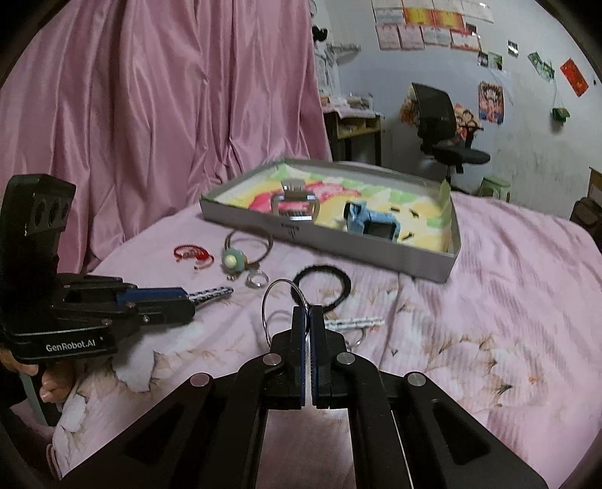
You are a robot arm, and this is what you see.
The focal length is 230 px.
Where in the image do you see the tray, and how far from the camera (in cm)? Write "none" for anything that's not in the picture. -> 414,260, 20.7 cm
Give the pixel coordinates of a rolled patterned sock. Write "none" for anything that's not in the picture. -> none
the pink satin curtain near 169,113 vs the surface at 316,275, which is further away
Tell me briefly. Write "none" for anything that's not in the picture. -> Probably the pink satin curtain near 169,113.
